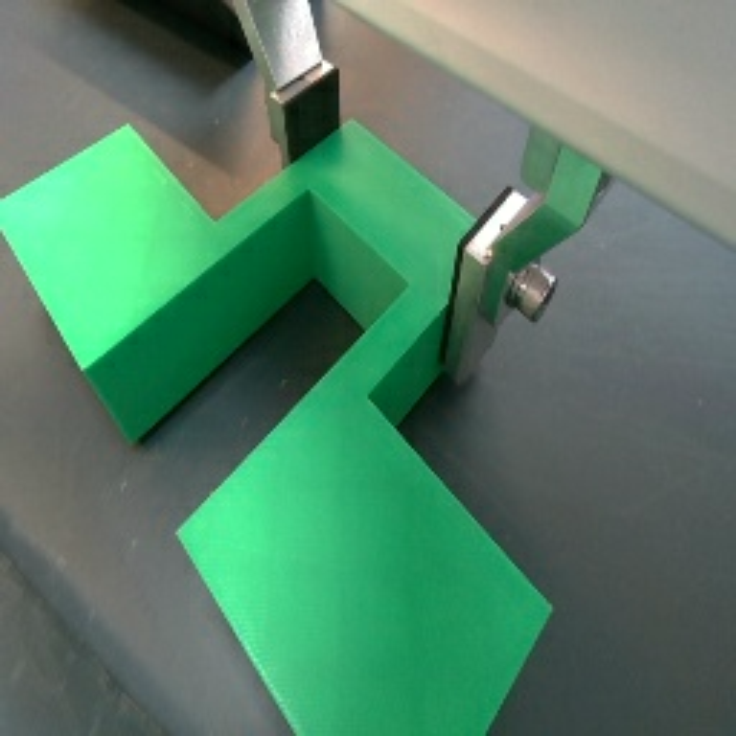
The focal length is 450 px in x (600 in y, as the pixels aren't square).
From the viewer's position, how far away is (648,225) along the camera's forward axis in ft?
0.572

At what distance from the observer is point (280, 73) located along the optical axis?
142 mm

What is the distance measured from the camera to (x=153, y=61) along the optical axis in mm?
212

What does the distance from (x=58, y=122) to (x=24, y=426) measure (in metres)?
0.113

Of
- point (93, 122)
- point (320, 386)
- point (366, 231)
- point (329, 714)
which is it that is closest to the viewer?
point (329, 714)

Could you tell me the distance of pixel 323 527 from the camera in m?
0.099

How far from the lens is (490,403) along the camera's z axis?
14.2cm

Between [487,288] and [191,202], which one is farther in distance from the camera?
[191,202]

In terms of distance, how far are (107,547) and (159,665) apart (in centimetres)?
2.9

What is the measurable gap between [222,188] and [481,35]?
5.25 inches

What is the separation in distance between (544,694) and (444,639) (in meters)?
0.040

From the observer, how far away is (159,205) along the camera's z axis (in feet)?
0.470

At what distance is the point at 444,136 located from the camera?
19.3cm

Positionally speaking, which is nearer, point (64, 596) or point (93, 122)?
point (64, 596)

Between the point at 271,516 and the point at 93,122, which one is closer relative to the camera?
the point at 271,516

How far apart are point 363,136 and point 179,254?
0.071 meters

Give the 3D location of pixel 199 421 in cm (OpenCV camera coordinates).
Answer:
(-4.9, 1.2, 13.8)

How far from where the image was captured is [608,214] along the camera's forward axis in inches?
6.95

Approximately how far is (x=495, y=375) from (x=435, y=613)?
71 millimetres

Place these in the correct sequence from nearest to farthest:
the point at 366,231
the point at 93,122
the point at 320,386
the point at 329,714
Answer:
the point at 329,714
the point at 320,386
the point at 366,231
the point at 93,122

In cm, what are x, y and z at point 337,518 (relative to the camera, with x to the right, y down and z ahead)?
(-0.5, 2.5, 10.1)

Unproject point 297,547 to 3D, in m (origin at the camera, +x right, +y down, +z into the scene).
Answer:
(-0.014, 0.029, 0.097)

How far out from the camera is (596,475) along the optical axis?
0.436 feet
